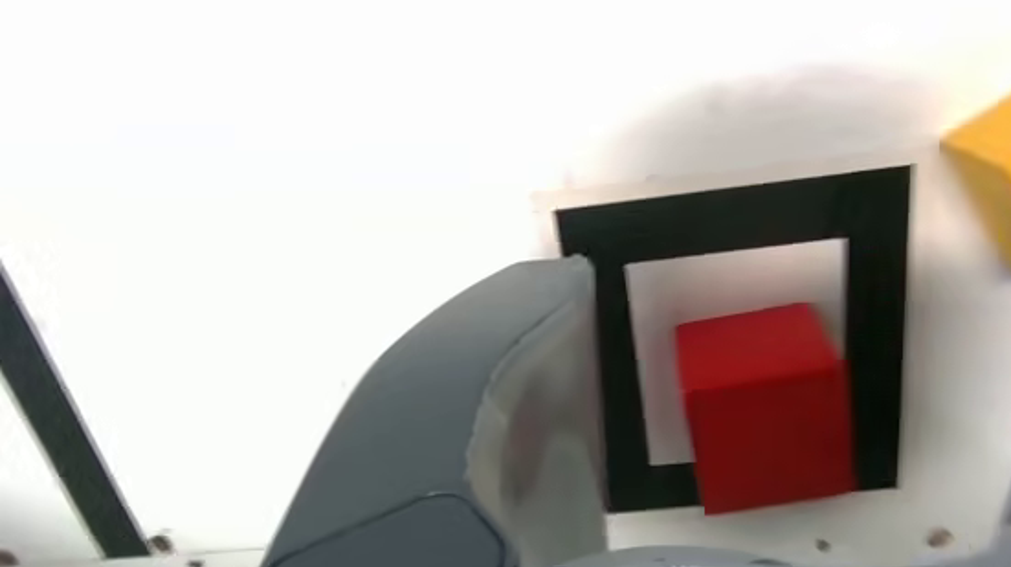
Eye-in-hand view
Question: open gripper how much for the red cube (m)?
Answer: Around 0.040 m, I'd say.

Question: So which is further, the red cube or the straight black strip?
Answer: The straight black strip.

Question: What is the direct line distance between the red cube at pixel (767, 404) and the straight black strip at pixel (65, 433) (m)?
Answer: That's roughly 0.232 m.

